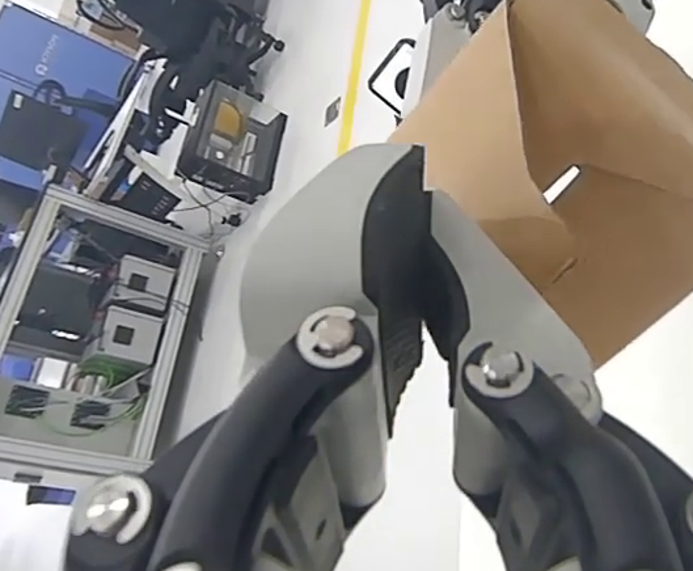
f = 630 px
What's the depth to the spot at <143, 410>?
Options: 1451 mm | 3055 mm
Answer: 3055 mm
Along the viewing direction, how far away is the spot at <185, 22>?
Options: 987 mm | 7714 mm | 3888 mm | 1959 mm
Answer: 3888 mm
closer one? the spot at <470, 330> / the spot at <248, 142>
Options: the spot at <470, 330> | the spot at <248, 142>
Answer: the spot at <470, 330>
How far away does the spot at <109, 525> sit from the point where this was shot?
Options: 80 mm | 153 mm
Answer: 80 mm
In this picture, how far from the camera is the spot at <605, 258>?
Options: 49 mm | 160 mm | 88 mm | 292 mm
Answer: 160 mm
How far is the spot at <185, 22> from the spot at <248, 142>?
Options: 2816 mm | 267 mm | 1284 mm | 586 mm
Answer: 1284 mm
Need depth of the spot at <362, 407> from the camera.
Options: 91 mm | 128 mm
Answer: 91 mm
